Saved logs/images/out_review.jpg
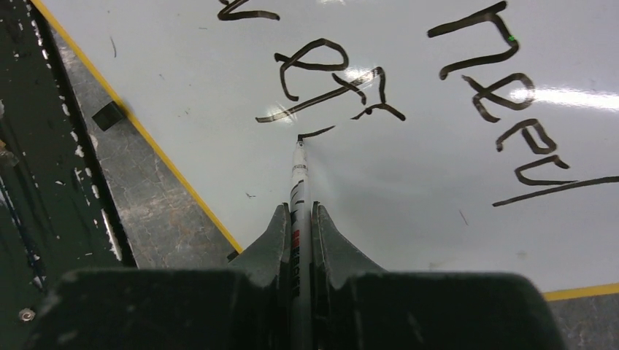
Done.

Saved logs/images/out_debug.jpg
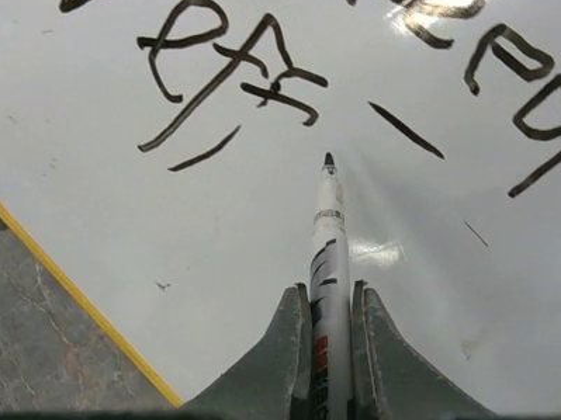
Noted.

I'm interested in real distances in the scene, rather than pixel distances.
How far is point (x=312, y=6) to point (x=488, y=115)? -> 65 millimetres
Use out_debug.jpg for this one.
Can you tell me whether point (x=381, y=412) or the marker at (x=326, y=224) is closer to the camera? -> Point (x=381, y=412)
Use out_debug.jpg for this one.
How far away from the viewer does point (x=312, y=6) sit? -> 194 millimetres
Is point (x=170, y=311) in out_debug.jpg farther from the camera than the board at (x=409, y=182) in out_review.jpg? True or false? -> True
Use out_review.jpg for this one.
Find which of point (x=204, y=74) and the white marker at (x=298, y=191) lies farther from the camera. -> Point (x=204, y=74)
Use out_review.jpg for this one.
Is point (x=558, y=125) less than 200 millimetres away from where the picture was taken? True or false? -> True
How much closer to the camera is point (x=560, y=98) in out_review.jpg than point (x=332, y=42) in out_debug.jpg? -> 57 millimetres
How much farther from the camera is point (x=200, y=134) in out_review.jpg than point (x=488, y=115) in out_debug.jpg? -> 40 millimetres
